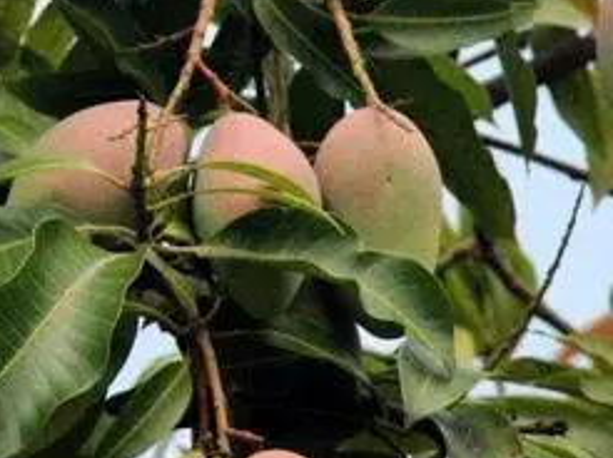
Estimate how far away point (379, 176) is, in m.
4.274
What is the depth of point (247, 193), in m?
4.245
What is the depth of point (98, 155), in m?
4.269
